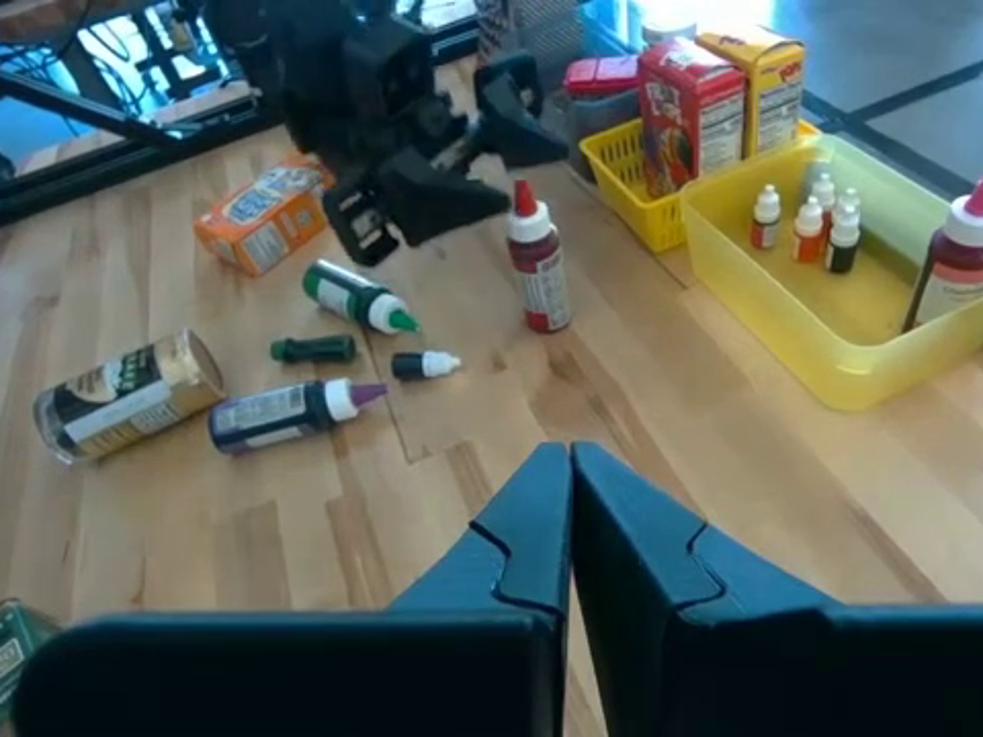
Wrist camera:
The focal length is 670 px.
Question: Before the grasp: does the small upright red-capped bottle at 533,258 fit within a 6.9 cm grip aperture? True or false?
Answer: True.

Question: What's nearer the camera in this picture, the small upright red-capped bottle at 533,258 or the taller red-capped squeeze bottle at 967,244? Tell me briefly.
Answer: Should be the taller red-capped squeeze bottle.

